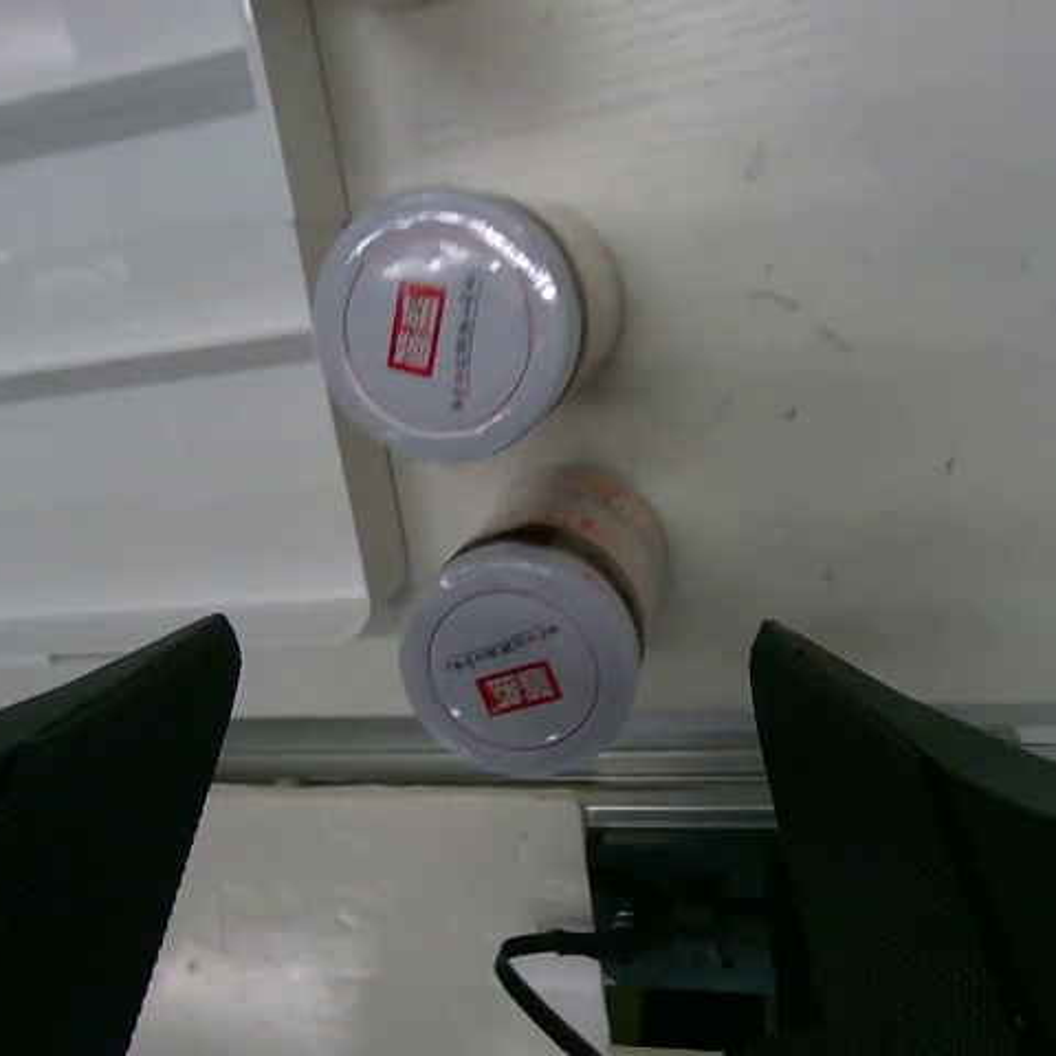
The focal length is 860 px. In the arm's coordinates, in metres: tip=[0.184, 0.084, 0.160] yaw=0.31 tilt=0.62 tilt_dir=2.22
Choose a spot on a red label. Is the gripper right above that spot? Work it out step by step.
Red label: at (419, 298)
Where the gripper would land: (615, 457)
Gap right in the image ≈ -0.032 m
Gap up in the image ≈ 0.054 m
Image right, in the arm's axes = (cos(yaw), sin(yaw)) = (cos(0.31), sin(0.31)) = (0.952, 0.305)
Image up, in the arm's axes = (-sin(yaw), cos(yaw)) = (-0.305, 0.952)
Move = gap right × image right + gap up × image up = -0.032 × (0.952, 0.305) + 0.054 × (-0.305, 0.952) = (-0.047, 0.042) m
Target = tip + move = (0.184, 0.084) + (-0.047, 0.042) = (0.137, 0.126) m
Length of the move = √((-0.047)² + 0.042²) = 0.063 m
Lined up (within 0.02 m)? 0.063 ≥ 0.02, so no
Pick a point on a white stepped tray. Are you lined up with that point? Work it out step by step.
White stepped tray: at (84, 452)
Where the gripper would land: (615, 457)
Gap right in the image ≈ -0.204 m
Gap up in the image ≈ -0.007 m
Image right, in the arm's axes = (cos(yaw), sin(yaw)) = (cos(0.31), sin(0.31)) = (0.952, 0.305)
Image up, in the arm's axes = (-sin(yaw), cos(yaw)) = (-0.305, 0.952)
Move = gap right × image right + gap up × image up = -0.204 × (0.952, 0.305) + (-0.007) × (-0.305, 0.952) = (-0.192, -0.069) m
Target = tip + move = (0.184, 0.084) + (-0.192, -0.069) = (-0.008, 0.015) m
Length of the move = √((-0.192)² + (-0.069)²) = 0.204 m
Lined up (within 0.02 m)? 0.204 ≥ 0.02, so no
